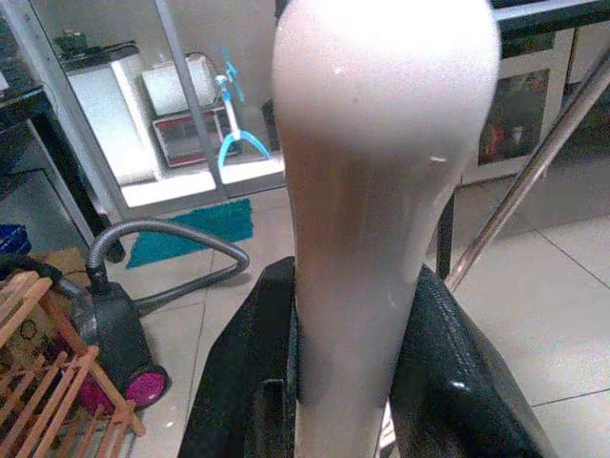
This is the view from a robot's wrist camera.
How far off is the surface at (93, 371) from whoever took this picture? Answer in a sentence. In this image, the depth of the surface at (93, 371) is roughly 77.5 cm.
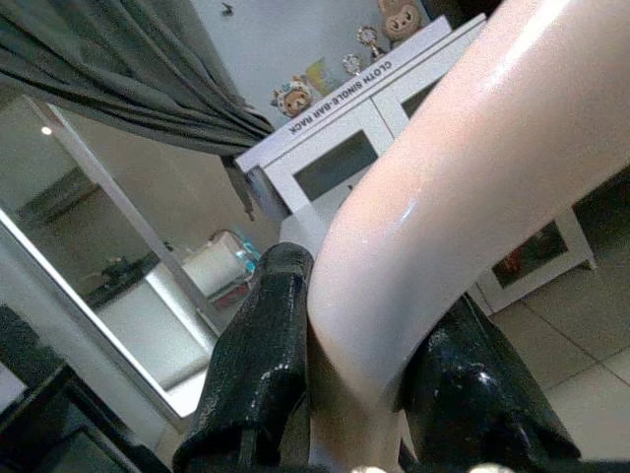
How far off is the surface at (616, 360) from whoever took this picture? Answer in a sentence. In this image, the depth of the surface at (616, 360) is roughly 88.8 cm.
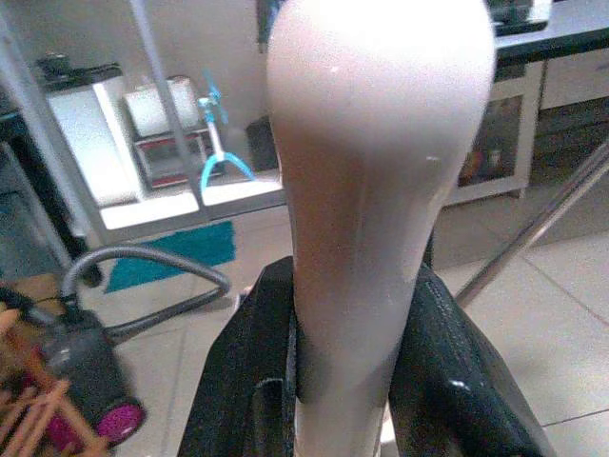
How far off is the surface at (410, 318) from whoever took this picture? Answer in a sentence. In this image, the depth of the surface at (410, 318) is roughly 6.8 cm.
